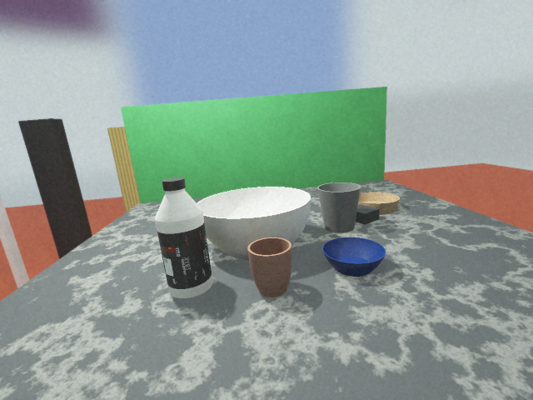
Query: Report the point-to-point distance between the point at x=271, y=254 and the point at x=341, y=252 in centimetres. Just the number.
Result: 13.1
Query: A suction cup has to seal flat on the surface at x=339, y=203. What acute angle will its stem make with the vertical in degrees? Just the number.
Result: 81
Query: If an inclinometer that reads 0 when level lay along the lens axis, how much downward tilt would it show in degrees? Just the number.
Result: 15
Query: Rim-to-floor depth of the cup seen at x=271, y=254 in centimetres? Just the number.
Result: 6.0
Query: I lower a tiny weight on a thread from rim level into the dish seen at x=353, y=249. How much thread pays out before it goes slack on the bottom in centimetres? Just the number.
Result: 2.8
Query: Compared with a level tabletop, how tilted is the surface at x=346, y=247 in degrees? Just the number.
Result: 58
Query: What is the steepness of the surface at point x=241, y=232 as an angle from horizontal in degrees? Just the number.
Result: 79
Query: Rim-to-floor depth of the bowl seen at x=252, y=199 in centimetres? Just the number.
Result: 9.1
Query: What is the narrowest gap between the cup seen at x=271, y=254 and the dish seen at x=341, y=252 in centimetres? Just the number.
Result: 6.1
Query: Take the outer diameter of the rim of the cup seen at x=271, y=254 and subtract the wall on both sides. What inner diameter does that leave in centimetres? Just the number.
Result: 5.5
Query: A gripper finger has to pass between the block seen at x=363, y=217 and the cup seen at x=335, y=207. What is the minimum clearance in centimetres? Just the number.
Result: 1.7
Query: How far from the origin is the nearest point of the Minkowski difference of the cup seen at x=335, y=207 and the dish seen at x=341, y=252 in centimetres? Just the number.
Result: 9.0
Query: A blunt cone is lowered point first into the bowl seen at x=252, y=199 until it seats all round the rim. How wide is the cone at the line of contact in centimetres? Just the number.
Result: 21.3
